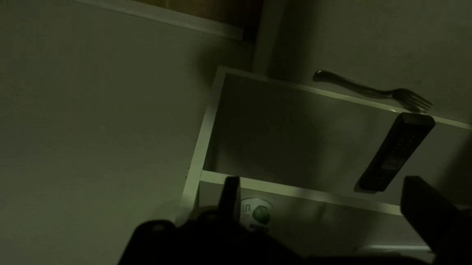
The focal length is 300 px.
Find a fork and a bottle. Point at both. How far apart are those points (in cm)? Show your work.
Fork: at (370, 90), depth ≈ 45.2 cm
Bottle: at (259, 213), depth ≈ 35.8 cm
Difference in the image plane ≈ 23.3 cm
Depth difference = 45.2 - 35.8 = 9.4 cm
Straight-line distance = sqrt(difference in the image plane^2 + depth difference^2) = sqrt(23.3^2 + 9.4^2) = 25.1 cm
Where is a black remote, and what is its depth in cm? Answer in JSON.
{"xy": [396, 152], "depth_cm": 50.8}
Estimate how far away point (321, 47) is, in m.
0.407
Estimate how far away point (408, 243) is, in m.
0.395
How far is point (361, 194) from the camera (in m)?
0.626
